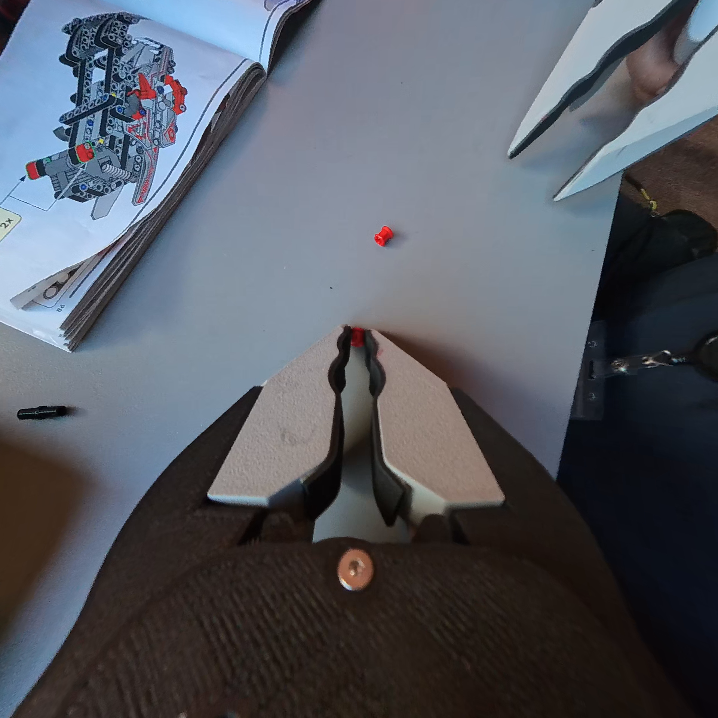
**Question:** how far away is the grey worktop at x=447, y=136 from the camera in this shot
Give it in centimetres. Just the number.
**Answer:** 19

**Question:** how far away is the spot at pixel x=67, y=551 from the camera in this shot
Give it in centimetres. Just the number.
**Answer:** 12

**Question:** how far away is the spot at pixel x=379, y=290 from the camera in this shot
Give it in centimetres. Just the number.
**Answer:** 16

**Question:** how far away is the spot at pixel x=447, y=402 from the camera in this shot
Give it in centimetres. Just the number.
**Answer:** 9

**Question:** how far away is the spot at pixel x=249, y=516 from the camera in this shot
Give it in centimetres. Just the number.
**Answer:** 6

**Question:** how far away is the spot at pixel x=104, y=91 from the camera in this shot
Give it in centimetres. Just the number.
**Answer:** 17

